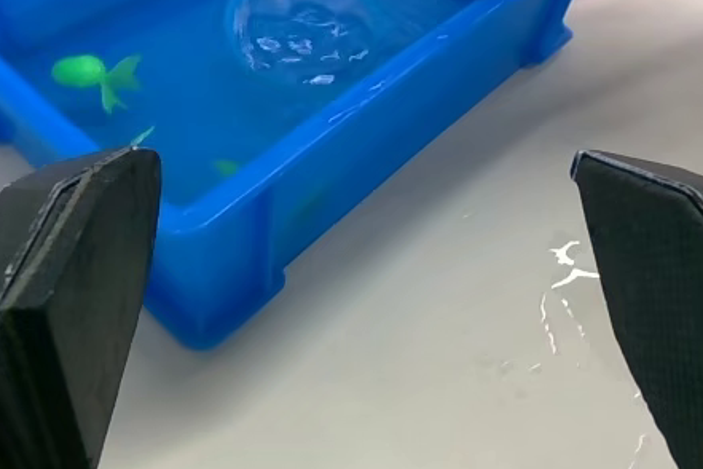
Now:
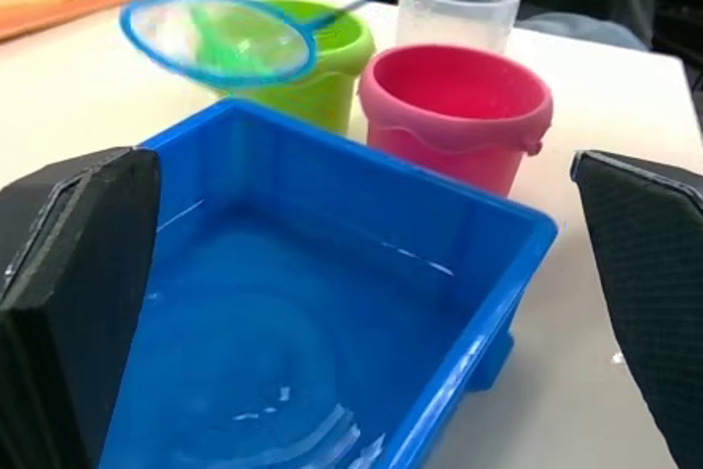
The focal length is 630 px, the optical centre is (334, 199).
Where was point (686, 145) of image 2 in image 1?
out of view
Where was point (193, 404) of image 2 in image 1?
[296, 38]
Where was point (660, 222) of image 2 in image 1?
on the gripper
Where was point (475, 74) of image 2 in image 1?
out of view
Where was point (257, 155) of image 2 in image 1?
out of view
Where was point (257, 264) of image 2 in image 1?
out of view
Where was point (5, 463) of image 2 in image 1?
on the gripper
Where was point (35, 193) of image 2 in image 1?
on the gripper
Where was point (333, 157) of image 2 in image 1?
out of view
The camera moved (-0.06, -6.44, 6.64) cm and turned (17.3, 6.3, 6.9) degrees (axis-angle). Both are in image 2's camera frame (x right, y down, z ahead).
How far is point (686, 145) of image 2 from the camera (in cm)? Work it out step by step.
In image 1: out of view, so can't triangulate
Depth by eye: about 49.4 cm
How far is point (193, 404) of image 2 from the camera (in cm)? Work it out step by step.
In image 1: (296, 38)
Lens distortion: small
With the camera's turn undone = (296, 38) rotated by (-17.3, -6.3, -6.9) degrees = (220, 240)
Disparity in y = 240 - 404 = -164 px
Pixels from centre = 240 - 199 = 41 px
Depth = (focal length * move down - pixels from centre * move ahead) / disparity = (630 * (-6.44) - 41 * 6.64) / (-164) = (-4057.2 - 272.24) / (-164) = -4329.44 / (-164) = 26.4 cm
